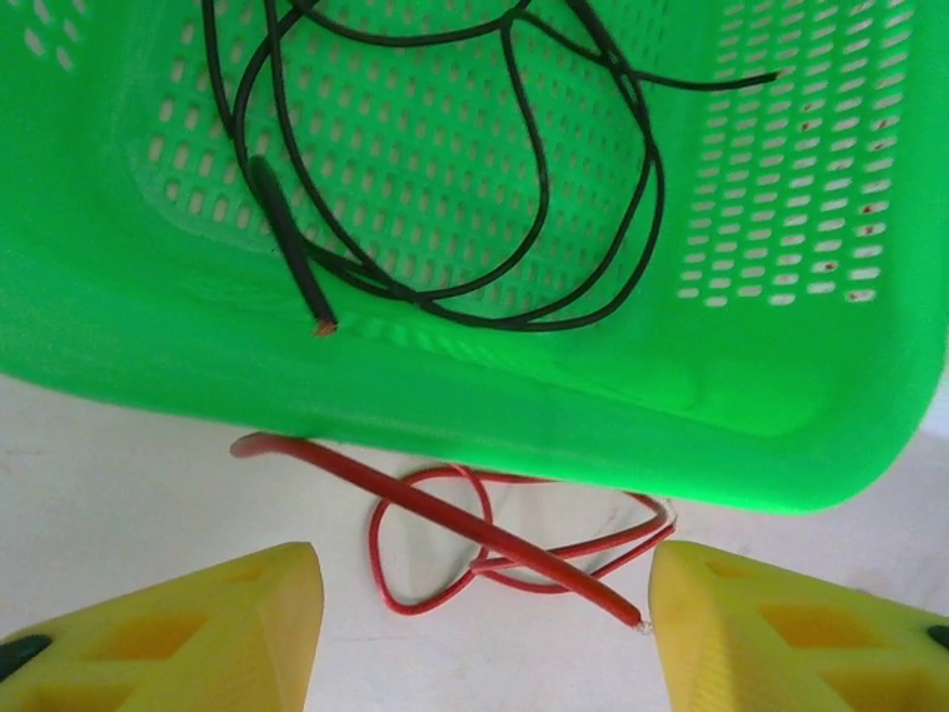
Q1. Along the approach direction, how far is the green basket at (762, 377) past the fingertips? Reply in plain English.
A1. Around 95 mm forward.

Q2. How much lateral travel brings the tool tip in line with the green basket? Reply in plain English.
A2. Looks like 89 mm right.

